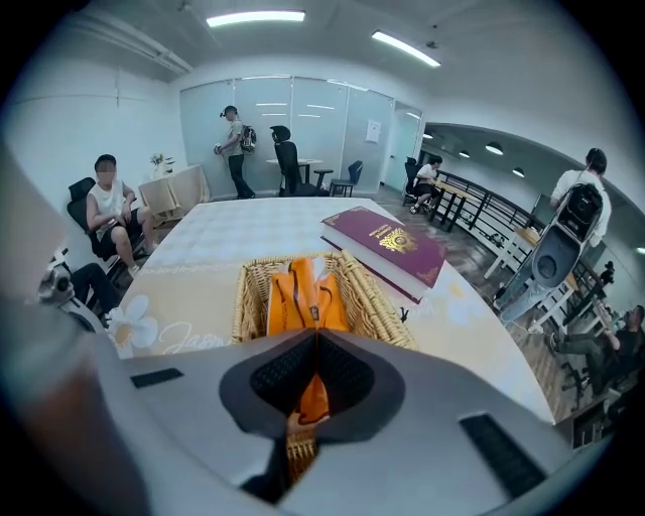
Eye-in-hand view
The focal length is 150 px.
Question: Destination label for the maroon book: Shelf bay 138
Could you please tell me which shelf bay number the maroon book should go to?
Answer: The maroon book should go to shelf bay 138.

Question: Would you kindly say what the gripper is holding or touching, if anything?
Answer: Something orange shows between the gripper's jaws, but it isn't clear whether they are actually holding or touching it.

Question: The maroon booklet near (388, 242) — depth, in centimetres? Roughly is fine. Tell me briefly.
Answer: Looks like 31 centimetres.

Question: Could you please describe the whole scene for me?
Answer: A table with a light, flower-patterned cover stands in a bright room, with a basket and a thick maroon book on it. Several people are around the room, some sitting and some standing, and two of them wear backpacks. Office chairs, other tables and a glassy partition are in the background.

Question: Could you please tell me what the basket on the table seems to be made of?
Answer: Woven wicker or a similar material

